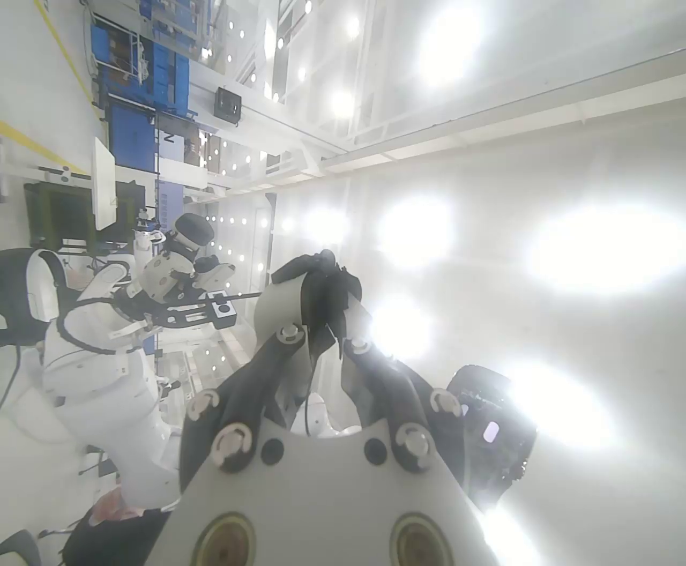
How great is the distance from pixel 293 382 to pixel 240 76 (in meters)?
7.493

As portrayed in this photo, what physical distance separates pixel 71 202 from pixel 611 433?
201.70 inches

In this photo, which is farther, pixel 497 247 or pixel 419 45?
pixel 419 45

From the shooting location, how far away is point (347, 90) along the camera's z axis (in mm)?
5127

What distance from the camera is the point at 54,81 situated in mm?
2749

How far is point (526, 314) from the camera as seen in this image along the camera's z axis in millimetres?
2889

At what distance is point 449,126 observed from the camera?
11.780 ft

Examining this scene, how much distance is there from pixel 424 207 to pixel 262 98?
4.671 meters

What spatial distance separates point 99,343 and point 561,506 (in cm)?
426.8

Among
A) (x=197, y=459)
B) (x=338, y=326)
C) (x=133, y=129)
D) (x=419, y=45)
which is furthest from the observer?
(x=133, y=129)

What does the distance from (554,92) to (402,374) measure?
4233 mm

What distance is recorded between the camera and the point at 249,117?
5.684 metres

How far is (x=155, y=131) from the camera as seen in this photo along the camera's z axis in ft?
16.840

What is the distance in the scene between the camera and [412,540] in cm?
5.0

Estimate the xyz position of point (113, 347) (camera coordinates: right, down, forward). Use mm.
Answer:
(-296, 90, 327)

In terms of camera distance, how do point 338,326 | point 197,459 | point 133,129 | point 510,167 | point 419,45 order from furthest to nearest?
point 133,129 > point 419,45 > point 510,167 > point 338,326 > point 197,459

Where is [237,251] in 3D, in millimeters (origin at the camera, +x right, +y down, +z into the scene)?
(-2730, -885, 7059)

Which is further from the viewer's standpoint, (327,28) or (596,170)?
(327,28)

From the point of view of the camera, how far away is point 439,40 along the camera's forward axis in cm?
381.1

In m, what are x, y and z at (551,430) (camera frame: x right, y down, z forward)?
(2.449, 1.649, 2.646)

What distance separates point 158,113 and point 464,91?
18.974 ft

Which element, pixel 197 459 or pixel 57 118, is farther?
pixel 57 118

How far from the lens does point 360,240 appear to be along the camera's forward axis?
512.1 centimetres
